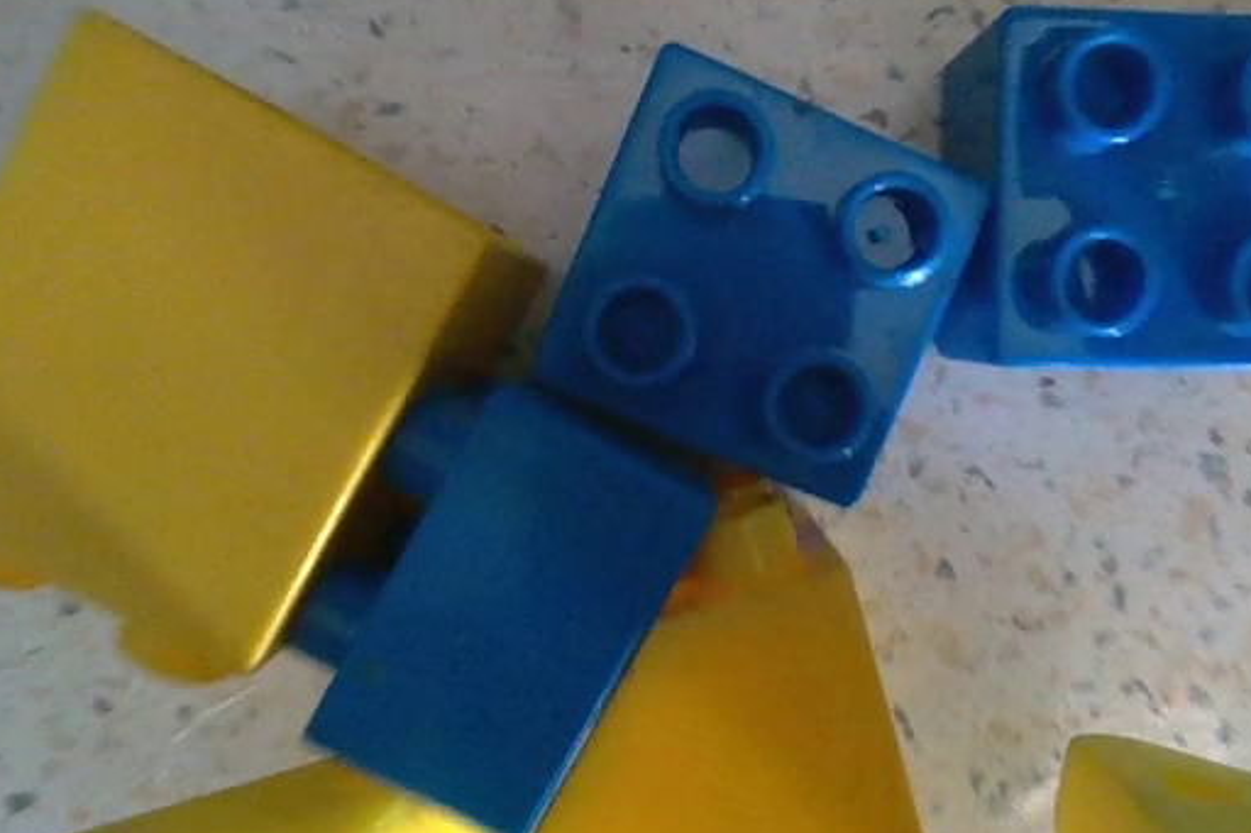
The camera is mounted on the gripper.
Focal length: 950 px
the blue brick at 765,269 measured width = 30 mm
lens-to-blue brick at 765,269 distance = 80 mm
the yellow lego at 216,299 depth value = 67 mm
